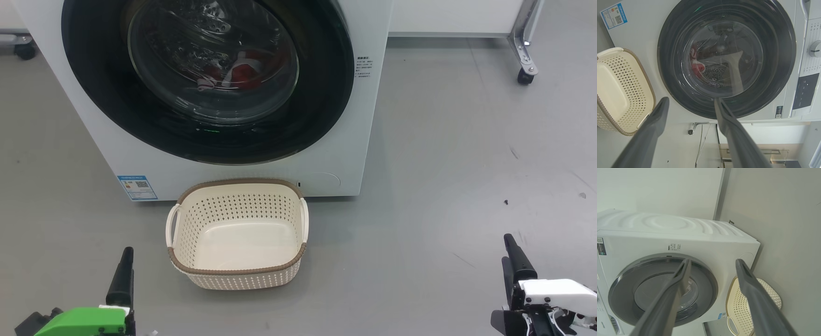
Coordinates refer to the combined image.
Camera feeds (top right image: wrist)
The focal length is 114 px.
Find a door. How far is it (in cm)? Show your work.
Location: (777, 46)
Edge pixels: (657, 59), (794, 59)
Apparent size = 794 - 657 = 137 px
Real size ~ 43.3 cm
Distance = focal length * real size / apparent size = 114 * 43.3 / 137 = 36.0 cm
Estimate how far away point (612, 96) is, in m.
0.448
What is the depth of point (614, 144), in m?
0.442
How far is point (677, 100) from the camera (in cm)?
45.9
